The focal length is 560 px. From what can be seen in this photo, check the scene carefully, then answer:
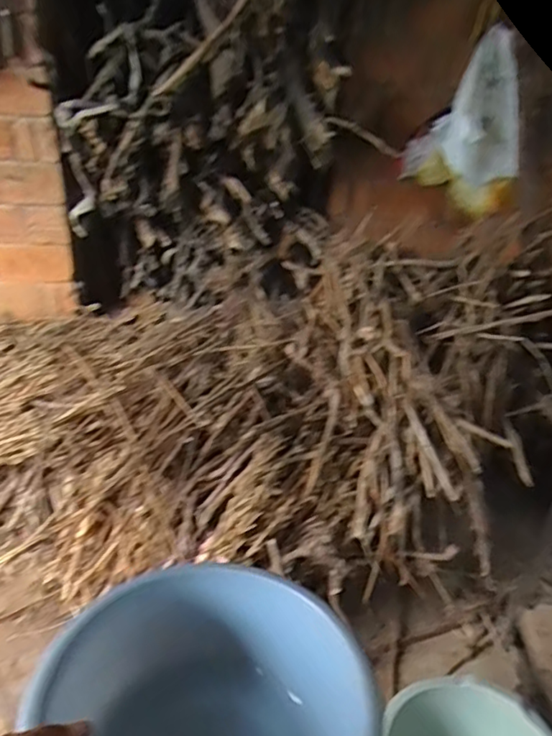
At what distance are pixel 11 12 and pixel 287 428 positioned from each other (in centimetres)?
115.3

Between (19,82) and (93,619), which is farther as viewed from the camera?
(19,82)

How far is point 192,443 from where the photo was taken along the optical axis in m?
1.21

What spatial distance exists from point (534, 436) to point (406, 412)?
0.52 m

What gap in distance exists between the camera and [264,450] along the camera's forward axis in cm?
120.9

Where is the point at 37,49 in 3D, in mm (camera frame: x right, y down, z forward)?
(-589, -784, 1381)

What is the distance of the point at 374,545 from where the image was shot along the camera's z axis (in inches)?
49.70

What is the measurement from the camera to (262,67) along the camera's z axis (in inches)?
53.83

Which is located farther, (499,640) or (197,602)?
(499,640)

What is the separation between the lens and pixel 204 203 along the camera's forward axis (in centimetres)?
157.7

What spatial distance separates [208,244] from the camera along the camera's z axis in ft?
5.46

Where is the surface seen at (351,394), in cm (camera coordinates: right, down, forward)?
(16.4, 5.7, 122.2)

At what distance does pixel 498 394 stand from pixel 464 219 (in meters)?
0.55

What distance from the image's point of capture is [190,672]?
0.49m

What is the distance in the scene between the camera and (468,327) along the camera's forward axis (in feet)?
4.22

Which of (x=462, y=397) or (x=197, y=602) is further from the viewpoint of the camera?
(x=462, y=397)

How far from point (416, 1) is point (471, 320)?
87.7cm

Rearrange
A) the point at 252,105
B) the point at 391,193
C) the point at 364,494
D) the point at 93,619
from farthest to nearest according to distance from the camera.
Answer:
the point at 391,193 > the point at 252,105 > the point at 364,494 > the point at 93,619

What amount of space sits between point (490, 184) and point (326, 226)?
0.45 metres

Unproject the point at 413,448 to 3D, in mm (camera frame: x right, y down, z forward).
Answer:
(300, 174, 1219)

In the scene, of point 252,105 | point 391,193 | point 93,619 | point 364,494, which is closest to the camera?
point 93,619

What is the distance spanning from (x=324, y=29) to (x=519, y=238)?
2.174 ft

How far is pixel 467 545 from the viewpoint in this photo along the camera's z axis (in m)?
1.35
